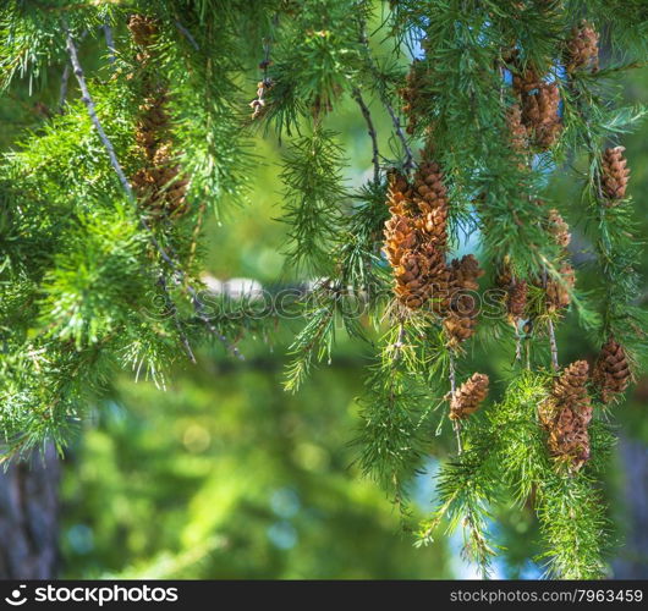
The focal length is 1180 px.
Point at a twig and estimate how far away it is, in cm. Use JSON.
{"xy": [132, 198], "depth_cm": 74.0}
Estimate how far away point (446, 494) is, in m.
0.761
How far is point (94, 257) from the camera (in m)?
0.684
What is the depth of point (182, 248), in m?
0.751
